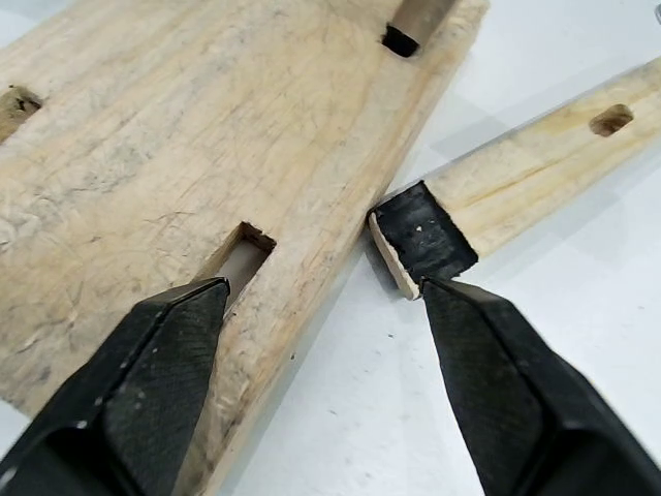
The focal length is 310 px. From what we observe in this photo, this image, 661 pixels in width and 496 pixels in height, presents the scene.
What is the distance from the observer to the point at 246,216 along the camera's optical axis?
0.108m

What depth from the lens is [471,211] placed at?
120mm

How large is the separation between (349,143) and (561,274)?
10.3cm

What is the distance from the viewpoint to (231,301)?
106 mm

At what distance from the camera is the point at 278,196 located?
0.112m

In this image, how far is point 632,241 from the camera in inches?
5.46

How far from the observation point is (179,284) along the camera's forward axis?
98 millimetres

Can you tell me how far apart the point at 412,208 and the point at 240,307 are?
7.2cm

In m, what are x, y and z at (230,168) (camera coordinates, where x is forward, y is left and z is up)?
(0.114, 0.035, 0.036)

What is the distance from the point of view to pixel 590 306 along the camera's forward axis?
5.04 inches

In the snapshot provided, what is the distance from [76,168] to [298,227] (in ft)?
0.257

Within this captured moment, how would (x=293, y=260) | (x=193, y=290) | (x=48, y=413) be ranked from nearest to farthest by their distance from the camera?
(x=48, y=413), (x=193, y=290), (x=293, y=260)

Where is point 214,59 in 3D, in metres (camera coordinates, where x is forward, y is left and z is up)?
(0.129, 0.047, 0.085)

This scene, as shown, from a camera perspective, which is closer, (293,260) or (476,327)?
(476,327)

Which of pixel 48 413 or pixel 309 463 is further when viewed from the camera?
pixel 309 463

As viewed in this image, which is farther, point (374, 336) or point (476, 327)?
point (374, 336)

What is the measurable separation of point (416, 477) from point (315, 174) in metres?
0.110

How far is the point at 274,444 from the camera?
0.337 ft

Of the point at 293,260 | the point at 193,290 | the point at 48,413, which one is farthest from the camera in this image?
the point at 293,260

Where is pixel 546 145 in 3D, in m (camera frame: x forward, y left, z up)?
(0.131, -0.091, 0.051)

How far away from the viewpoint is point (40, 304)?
0.298 feet

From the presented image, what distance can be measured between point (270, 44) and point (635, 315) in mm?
191

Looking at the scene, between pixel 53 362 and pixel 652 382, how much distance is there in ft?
0.674
